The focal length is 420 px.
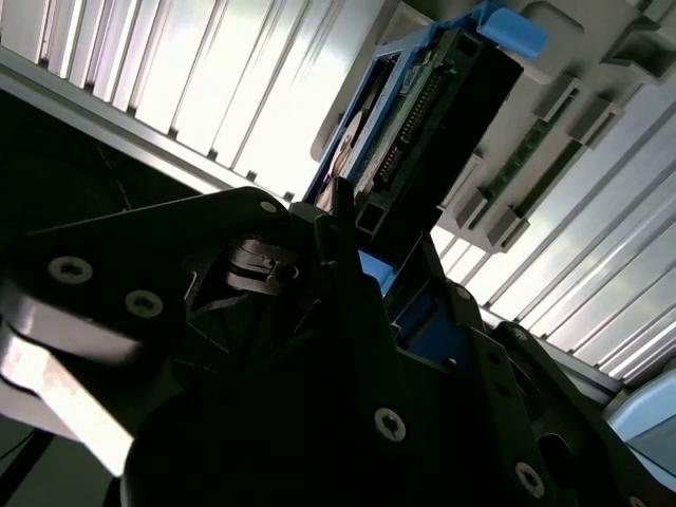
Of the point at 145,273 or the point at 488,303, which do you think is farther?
the point at 488,303

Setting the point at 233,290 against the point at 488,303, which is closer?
the point at 233,290

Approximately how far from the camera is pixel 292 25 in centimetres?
32.7

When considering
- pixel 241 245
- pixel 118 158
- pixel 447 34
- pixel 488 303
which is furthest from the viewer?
pixel 118 158

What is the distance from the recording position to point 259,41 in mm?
335

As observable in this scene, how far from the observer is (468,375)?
0.09m

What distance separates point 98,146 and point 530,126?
124.4cm

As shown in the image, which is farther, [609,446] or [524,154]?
[524,154]

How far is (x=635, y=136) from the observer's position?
350mm

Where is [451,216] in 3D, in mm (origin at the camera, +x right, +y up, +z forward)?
(105, 32, 383)

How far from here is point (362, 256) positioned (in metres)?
0.13

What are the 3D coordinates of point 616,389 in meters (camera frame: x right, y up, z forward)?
(0.325, -0.160, 0.481)

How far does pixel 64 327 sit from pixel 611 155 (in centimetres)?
41.8

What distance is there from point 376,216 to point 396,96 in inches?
2.25

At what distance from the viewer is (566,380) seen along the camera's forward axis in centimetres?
10.9

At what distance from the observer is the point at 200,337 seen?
4.845 feet

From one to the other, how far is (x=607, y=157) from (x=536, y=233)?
0.09m

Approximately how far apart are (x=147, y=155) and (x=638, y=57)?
0.41m

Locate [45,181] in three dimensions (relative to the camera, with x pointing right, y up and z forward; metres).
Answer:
(-0.898, 0.217, 1.278)

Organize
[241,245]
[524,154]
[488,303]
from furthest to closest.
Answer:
[488,303], [524,154], [241,245]

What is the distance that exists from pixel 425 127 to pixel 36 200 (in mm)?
1540

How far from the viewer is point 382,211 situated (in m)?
0.13

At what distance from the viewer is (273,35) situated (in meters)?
0.33
